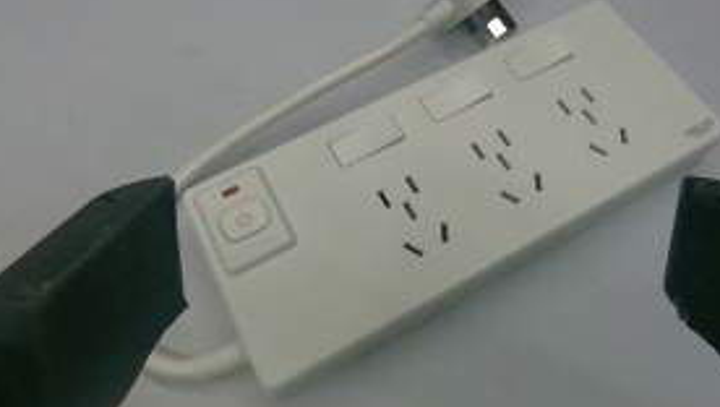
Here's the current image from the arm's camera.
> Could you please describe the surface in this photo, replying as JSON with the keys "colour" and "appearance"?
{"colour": "pale grey", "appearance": "plain and smooth"}
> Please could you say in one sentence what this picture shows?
A white power strip with its cable lies on a pale grey surface, with two dark gripper fingers at the left and right edges of the view.
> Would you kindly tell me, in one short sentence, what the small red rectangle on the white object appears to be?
It appears to be an indicator light above the power button.
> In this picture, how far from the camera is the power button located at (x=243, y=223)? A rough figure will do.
It's about 22 cm away.
